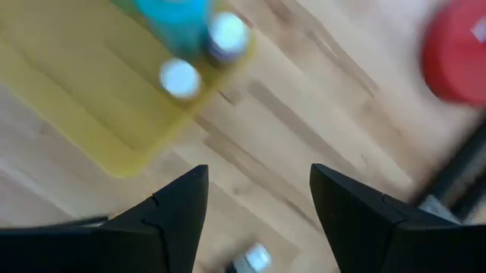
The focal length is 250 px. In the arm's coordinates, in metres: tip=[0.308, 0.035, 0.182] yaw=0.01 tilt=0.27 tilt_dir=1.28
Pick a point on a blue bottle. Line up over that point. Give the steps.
Blue bottle: pixel (176, 17)
Where the gripper would land: (237, 132)
Gap right in the image ≈ -0.047 m
Gap up in the image ≈ 0.084 m
Image right, in the arm's axes = (cos(yaw), sin(yaw)) = (cos(0.01), sin(0.01)) = (1.000, 0.010)
Image up, in the arm's axes = (-sin(yaw), cos(yaw)) = (-0.010, 1.000)
Move = gap right · image right + gap up · image up = -0.047 · (1.000, 0.010) + 0.084 · (-0.010, 1.000) = (-0.048, 0.084) m
Target = tip + move = (0.308, 0.035) + (-0.048, 0.084) = (0.260, 0.119) m
Length of the move = √((-0.048)² + 0.084²) = 0.097 m
Lined up already (within 0.02 m)? 0.097 ≥ 0.02, so no
